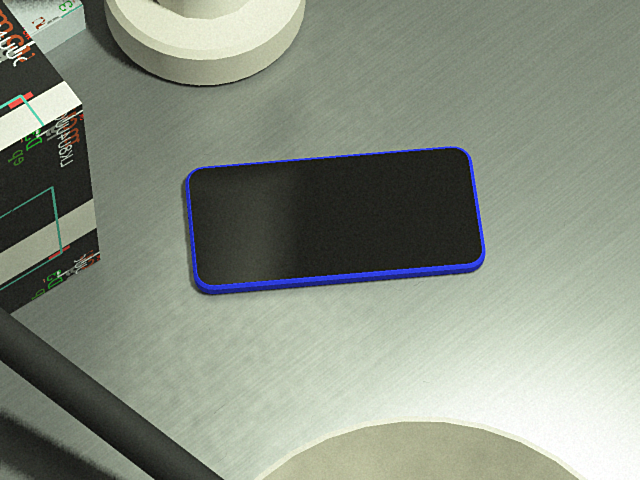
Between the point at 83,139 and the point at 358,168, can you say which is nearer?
the point at 83,139

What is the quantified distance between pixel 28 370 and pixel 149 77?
0.23 metres

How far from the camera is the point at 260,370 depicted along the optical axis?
4.769ft

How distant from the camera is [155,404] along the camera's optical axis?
1443 mm

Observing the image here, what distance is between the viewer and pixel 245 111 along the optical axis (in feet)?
5.02

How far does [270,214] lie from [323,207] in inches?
1.17

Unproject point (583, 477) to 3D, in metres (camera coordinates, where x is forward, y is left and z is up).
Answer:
(1.378, -0.135, -0.121)

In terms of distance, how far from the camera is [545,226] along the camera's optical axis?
1.50 m

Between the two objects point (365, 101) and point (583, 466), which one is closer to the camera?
point (583, 466)

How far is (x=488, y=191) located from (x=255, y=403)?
18.4cm

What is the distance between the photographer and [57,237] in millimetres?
1432

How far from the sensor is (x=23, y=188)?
136.8cm

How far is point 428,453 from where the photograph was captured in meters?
1.40

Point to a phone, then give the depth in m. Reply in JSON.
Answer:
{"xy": [334, 220], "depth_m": 1.489}

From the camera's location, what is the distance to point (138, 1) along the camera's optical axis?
1524mm

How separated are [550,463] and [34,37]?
38.9cm

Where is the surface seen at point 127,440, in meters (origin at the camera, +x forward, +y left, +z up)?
(1.373, 0.098, -0.102)
